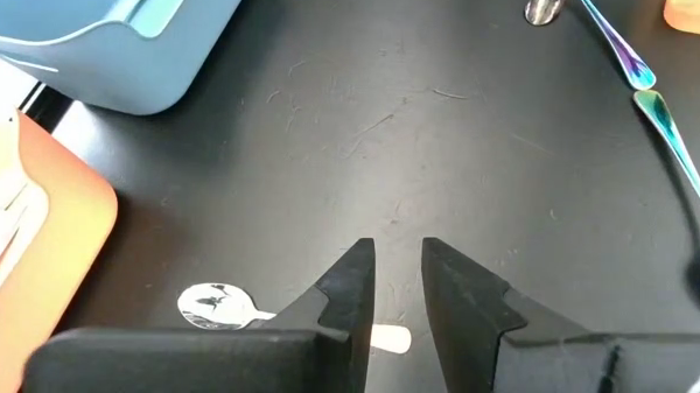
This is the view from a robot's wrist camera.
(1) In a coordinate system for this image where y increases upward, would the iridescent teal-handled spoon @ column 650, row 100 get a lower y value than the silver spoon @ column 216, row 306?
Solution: no
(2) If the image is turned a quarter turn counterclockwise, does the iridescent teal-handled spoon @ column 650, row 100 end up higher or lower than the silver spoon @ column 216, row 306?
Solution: higher
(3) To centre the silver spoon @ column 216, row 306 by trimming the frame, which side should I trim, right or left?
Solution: right
